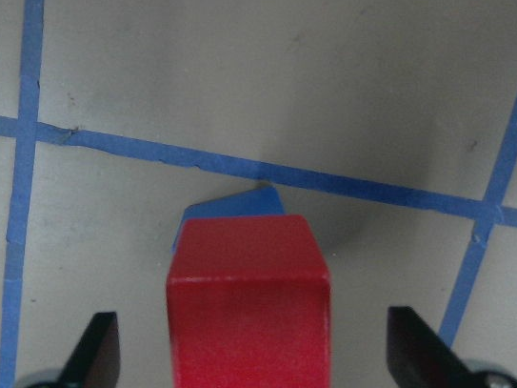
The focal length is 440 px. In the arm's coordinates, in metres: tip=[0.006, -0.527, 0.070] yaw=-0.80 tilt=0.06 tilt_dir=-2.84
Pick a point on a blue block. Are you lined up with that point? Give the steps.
Blue block: pixel (263, 201)
Where the gripper would land: (249, 318)
Gap right in the image: about 0.009 m
Gap up in the image: about 0.031 m
Image right, in the arm's axes = (cos(yaw), sin(yaw)) = (cos(-0.80), sin(-0.80)) = (0.697, -0.717)
Image up, in the arm's axes = (-sin(yaw), cos(yaw)) = (0.717, 0.697)
Move = gap right * image right + gap up * image up = 0.009 * (0.697, -0.717) + 0.031 * (0.717, 0.697) = (0.028, 0.015) m
New position = tip + move = (0.006, -0.527) + (0.028, 0.015) = (0.034, -0.512) m
Length of the move = sqrt(0.028^2 + 0.015^2) = 0.032 m
Lined up (within 0.02 m)? 0.032 >= 0.02, so no
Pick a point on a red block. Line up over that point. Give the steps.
Red block: pixel (248, 282)
Where the gripper would land: (249, 318)
Gap right in the image: about -0.002 m
Gap up in the image: about 0.027 m
Image right, in the arm's axes = (cos(yaw), sin(yaw)) = (cos(-0.80), sin(-0.80)) = (0.697, -0.717)
Image up, in the arm's axes = (-sin(yaw), cos(yaw)) = (0.717, 0.697)
Move = gap right * image right + gap up * image up = -0.002 * (0.697, -0.717) + 0.027 * (0.717, 0.697) = (0.018, 0.020) m
New position = tip + move = (0.006, -0.527) + (0.018, 0.020) = (0.024, -0.507) m
Length of the move = sqrt(0.018^2 + 0.020^2) = 0.027 m
Lined up already (within 0.02 m)? 0.027 >= 0.02, so no
